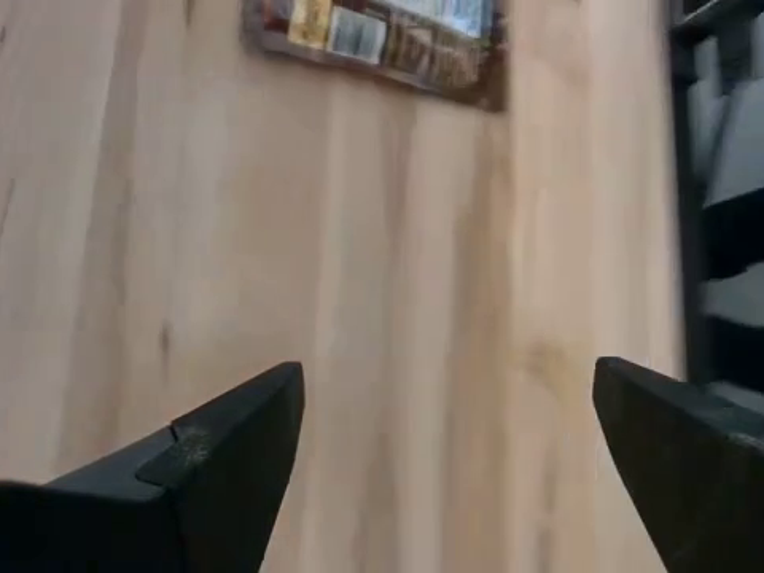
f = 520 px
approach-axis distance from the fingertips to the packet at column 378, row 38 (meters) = 0.157
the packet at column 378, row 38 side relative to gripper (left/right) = left
